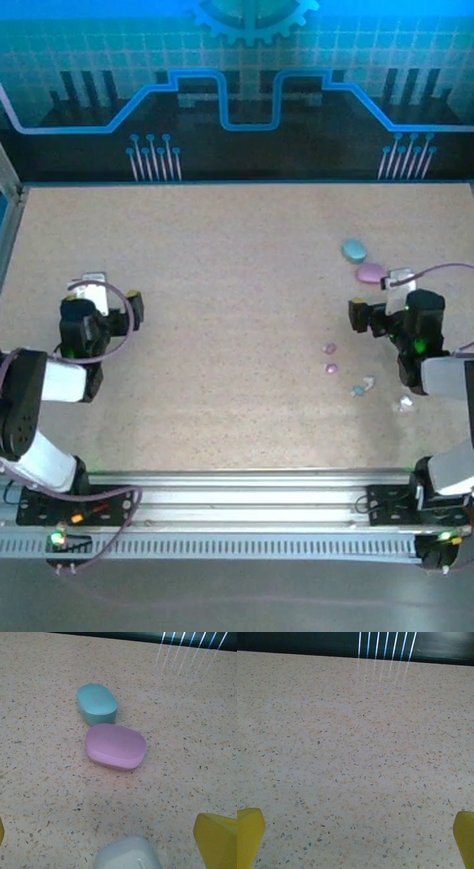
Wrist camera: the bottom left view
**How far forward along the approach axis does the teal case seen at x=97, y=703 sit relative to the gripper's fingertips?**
Approximately 0.150 m.

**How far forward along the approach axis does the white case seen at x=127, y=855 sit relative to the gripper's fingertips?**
Approximately 0.027 m.

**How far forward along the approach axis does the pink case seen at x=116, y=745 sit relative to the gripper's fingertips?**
Approximately 0.096 m.

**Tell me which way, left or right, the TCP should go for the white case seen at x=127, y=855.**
Right.

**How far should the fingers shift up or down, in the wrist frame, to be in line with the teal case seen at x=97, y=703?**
0.025 m up.

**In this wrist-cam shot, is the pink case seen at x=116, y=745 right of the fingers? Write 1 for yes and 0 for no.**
1

